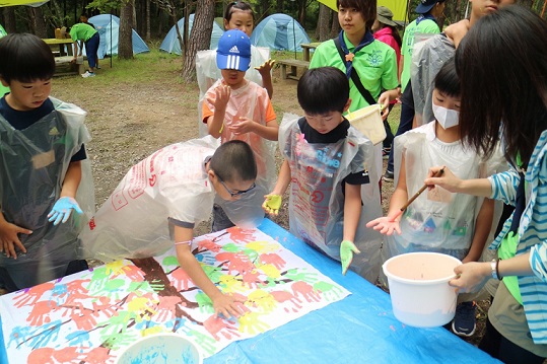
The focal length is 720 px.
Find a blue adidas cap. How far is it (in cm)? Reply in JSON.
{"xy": [233, 51], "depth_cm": 308.7}
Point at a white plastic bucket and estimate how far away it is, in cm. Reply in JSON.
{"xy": [422, 288], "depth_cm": 212.6}
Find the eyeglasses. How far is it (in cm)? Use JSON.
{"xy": [238, 192], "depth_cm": 261.4}
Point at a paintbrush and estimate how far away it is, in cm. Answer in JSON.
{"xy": [416, 195], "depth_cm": 233.8}
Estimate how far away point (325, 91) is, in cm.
252.5
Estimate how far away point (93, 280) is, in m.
2.645
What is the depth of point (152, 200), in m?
2.715
